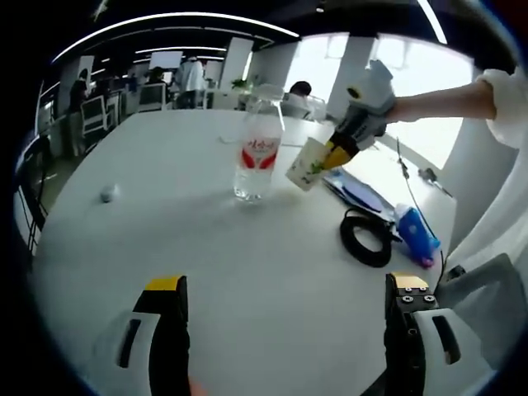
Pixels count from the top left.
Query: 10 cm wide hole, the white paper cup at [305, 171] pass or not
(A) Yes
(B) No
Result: A
